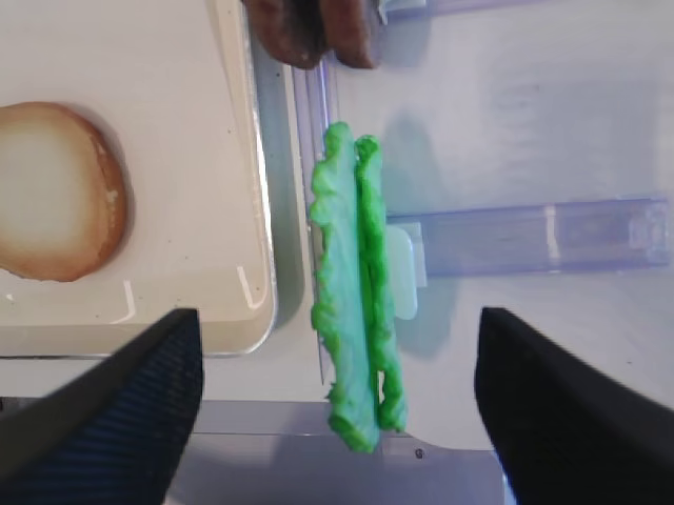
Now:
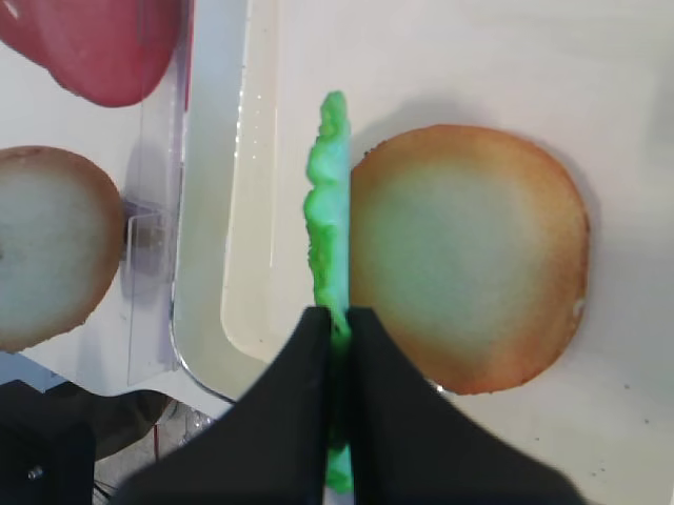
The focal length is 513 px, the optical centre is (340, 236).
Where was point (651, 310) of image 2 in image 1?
[163, 189]
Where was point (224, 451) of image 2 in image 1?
on the gripper
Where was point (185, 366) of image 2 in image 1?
out of view
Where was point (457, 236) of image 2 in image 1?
[31, 174]
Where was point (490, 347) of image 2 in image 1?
[74, 241]
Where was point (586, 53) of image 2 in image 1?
[77, 44]
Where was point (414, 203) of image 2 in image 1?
out of view
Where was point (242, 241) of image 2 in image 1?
out of view
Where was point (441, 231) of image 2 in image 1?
[21, 174]
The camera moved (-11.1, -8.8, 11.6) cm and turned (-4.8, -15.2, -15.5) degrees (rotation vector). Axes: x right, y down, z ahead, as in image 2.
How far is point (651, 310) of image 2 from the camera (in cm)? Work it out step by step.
Same point in image 1: (163, 189)
Lens distortion: small
Corrected for the turn = (163, 189) rotated by (4.8, 15.2, 15.5) degrees = (326, 123)
Parallax in x = 326 - 651 = -325 px
Pixels from centre = 326 - 340 = -14 px
Depth = (focal length * move right - pixels from centre * move ahead) / parallax = (513 * (-11.1) - (-14) * 11.6) / (-325) = (-5694.3 - (-162.4)) / (-325) = -5531.9 / (-325) = 17.0 cm
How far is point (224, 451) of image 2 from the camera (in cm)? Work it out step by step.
Same point in image 1: it moves with the camera, so can't triangulate
Depth: about 6.3 cm
